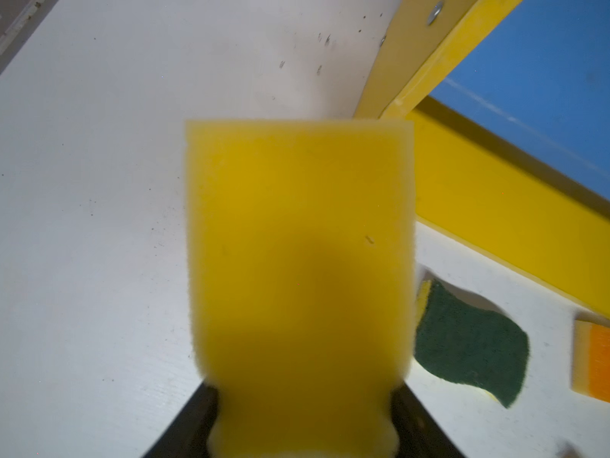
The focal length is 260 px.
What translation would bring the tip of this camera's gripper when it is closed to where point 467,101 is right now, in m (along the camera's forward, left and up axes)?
(0.030, -0.081, 0.107)

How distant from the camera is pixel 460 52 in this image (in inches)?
4.22

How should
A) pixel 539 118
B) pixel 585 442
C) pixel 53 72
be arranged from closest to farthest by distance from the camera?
1. pixel 539 118
2. pixel 53 72
3. pixel 585 442

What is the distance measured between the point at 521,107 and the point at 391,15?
0.250 meters

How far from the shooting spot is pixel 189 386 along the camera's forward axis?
0.677 feet

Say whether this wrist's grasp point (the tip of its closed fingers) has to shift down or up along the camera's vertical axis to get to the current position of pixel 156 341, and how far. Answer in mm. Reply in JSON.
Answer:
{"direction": "down", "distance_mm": 36}

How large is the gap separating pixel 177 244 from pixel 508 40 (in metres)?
0.253

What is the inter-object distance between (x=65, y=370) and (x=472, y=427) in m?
0.354

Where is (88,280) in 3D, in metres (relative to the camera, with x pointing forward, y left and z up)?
(0.202, 0.172, -0.038)

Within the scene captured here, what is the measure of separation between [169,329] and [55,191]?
0.461ft

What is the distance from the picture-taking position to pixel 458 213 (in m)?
0.269

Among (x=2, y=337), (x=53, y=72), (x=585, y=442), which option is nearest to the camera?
(x=2, y=337)

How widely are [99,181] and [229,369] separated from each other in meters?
0.215

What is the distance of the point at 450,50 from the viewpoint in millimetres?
108

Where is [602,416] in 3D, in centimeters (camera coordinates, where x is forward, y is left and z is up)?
(28.2, -31.6, -18.6)

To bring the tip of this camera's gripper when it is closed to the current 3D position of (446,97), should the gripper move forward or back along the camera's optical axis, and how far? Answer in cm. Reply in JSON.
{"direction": "forward", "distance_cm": 3.2}

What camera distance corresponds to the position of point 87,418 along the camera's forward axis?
7.47 inches

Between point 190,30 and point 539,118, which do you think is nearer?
point 539,118

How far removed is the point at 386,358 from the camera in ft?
0.276

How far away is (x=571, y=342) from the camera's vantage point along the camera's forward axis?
0.942ft

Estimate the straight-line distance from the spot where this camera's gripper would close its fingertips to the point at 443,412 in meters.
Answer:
0.233

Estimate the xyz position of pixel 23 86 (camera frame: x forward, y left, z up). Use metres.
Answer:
(0.211, 0.239, 0.113)

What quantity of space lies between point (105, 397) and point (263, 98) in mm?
270

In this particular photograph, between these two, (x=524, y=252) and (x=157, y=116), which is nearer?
(x=157, y=116)

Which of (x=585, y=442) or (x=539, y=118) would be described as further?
(x=585, y=442)

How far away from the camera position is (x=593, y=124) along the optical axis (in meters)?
0.136

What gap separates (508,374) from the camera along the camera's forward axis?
0.788ft
